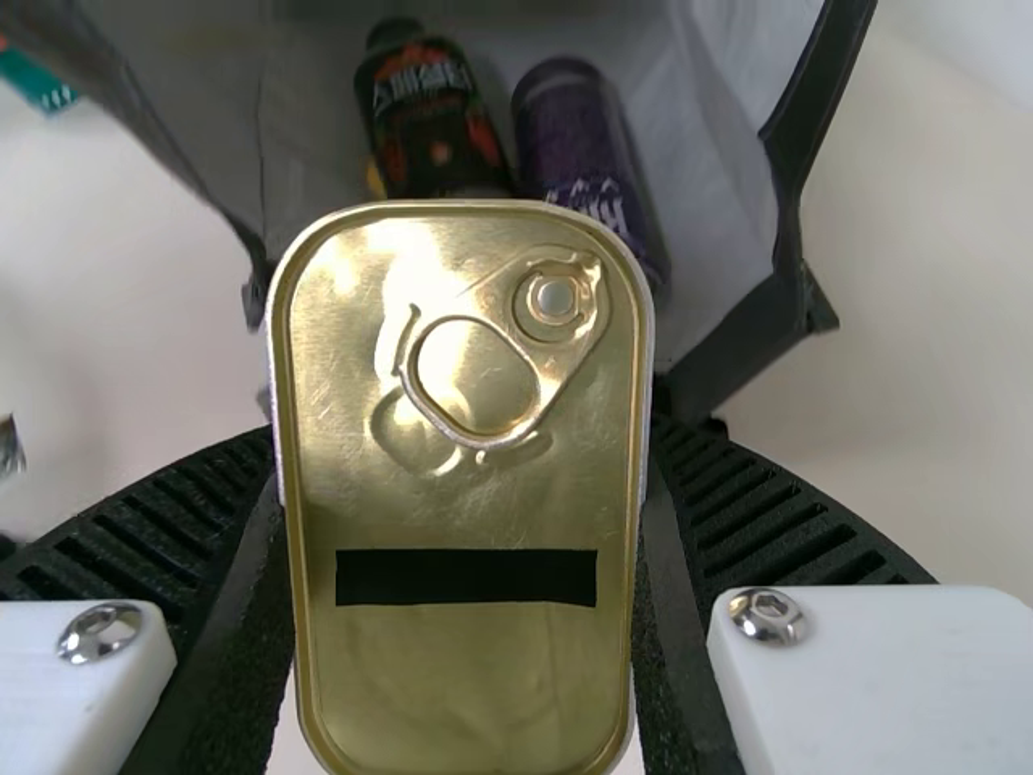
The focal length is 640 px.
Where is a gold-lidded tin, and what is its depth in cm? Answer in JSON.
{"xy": [470, 677], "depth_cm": 9.7}
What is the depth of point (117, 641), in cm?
6.1
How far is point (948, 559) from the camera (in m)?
0.26
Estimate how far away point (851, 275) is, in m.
0.32
